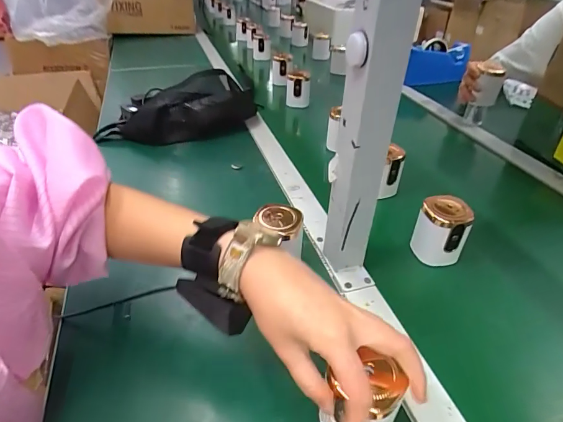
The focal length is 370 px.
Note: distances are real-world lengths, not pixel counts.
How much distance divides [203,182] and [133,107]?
20.6cm

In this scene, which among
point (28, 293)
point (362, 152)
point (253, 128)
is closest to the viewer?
point (28, 293)

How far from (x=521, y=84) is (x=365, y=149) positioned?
92.1 cm

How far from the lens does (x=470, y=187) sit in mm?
890

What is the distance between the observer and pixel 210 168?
2.209 feet

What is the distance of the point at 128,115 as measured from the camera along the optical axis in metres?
0.731

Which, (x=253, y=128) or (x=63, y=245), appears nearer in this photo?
(x=63, y=245)

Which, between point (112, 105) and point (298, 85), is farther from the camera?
point (112, 105)

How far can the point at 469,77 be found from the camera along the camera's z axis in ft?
2.671

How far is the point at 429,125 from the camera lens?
1160mm

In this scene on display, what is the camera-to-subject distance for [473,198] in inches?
34.72

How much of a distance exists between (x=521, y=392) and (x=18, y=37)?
1.499 m

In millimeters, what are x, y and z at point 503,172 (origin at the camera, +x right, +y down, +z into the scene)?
(488, -85, 822)

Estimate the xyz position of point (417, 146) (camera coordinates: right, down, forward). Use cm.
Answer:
(43.8, -20.9, 120.7)

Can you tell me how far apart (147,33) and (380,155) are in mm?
1479

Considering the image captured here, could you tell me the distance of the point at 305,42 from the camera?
5.415ft

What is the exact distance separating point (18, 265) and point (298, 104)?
78.0cm

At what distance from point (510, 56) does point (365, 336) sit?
1.132 metres

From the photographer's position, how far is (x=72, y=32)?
1.218 meters

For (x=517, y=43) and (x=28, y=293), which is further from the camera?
(x=517, y=43)

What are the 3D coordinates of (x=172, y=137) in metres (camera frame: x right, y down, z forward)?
(-0.209, -0.142, 0.722)

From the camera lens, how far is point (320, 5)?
1.576 meters

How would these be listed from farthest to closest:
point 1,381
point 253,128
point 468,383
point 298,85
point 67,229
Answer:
point 298,85 → point 253,128 → point 468,383 → point 67,229 → point 1,381
